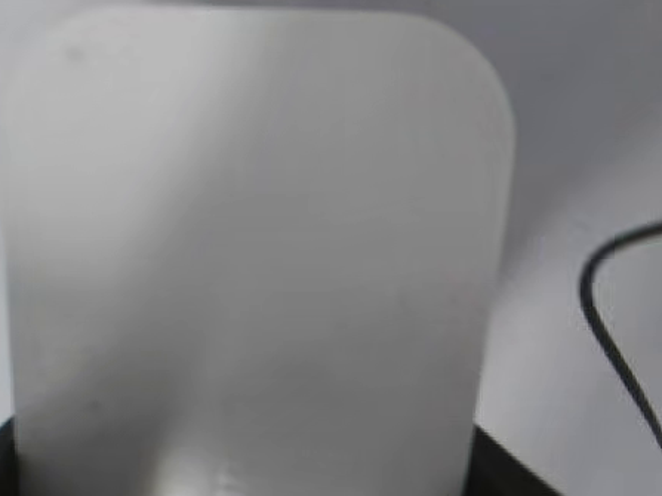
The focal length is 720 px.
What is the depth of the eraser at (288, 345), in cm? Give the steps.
True span ≈ 6.0 cm
Edges: (12, 345), (483, 345)
Span in the image = 483 - 12 = 471 px
Distance from the camera = focal length * true span / span in the image = 720 * 6.0 / 471 = 9.2 cm
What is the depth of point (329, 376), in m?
0.092
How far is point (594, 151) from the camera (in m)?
0.150
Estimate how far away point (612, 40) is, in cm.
14.3
